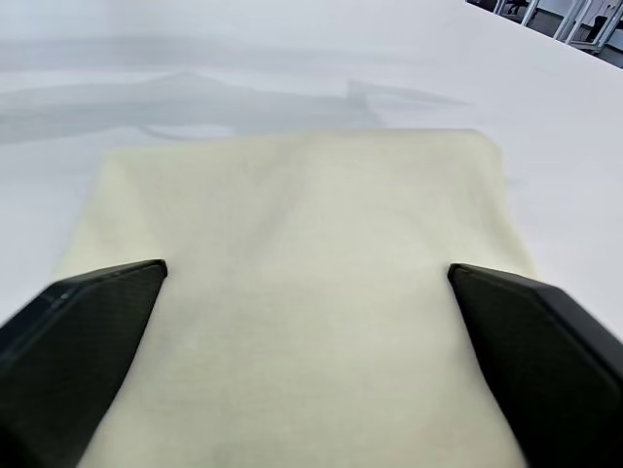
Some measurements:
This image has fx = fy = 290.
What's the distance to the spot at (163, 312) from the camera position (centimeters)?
8.7 centimeters

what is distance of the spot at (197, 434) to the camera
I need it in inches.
2.7 inches

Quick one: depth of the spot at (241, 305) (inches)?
3.4 inches

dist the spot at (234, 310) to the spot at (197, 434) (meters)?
0.031 meters

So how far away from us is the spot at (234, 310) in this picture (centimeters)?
8.6 centimeters

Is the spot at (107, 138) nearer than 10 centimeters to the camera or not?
no

